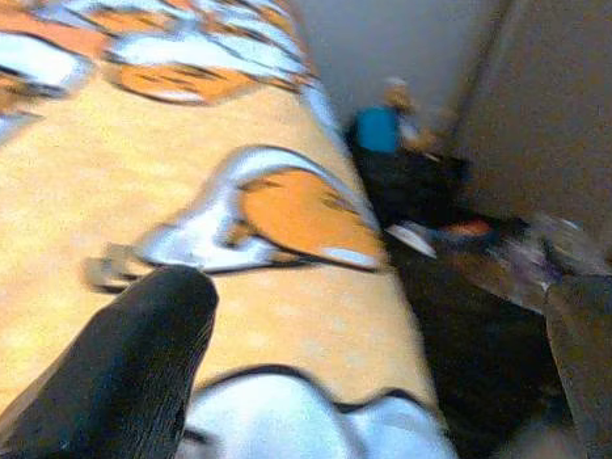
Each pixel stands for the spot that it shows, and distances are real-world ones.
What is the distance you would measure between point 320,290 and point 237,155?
0.484ft

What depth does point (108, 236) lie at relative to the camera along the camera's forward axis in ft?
1.050

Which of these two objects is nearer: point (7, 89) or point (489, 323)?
point (7, 89)

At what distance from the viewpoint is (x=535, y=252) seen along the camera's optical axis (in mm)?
960

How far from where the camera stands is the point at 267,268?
327 millimetres

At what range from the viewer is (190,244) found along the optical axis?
329mm

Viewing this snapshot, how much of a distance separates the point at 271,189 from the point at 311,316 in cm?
12.0

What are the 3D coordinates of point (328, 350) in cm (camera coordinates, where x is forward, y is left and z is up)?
(29.2, -1.2, -6.7)

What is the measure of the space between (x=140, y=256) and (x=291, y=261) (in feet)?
0.293

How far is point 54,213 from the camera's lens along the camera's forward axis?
32.4cm

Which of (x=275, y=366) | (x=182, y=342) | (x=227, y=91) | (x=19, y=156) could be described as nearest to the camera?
(x=182, y=342)

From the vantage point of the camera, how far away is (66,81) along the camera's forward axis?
0.462m

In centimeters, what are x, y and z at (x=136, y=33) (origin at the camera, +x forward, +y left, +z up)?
(60.8, 18.6, 21.5)

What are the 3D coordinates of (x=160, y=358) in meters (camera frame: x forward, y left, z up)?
(0.076, 0.021, -0.018)

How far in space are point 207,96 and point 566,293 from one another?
1.464 feet

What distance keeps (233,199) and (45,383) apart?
1.012ft

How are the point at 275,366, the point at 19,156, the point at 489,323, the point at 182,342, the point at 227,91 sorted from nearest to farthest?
1. the point at 182,342
2. the point at 275,366
3. the point at 19,156
4. the point at 227,91
5. the point at 489,323

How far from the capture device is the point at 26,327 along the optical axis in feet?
0.864

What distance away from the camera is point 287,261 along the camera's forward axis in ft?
1.101

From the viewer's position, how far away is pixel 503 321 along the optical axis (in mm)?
848

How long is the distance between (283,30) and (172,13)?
6.60 inches

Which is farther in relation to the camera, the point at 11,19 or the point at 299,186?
the point at 11,19

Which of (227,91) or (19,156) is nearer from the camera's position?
(19,156)
